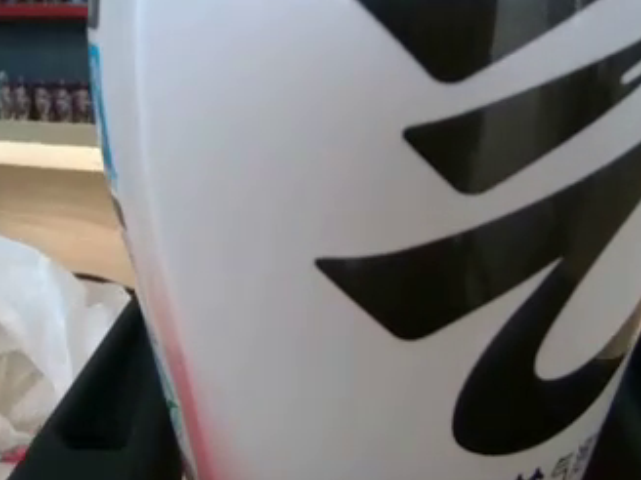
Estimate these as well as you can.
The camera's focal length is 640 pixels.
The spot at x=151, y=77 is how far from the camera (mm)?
around 55mm

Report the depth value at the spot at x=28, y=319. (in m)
around 0.410m

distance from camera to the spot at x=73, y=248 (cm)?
around 63.8cm

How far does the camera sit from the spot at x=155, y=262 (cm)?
around 6.4cm

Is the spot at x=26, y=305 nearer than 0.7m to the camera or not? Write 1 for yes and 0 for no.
1

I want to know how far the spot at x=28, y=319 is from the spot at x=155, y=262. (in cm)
around 39.0cm

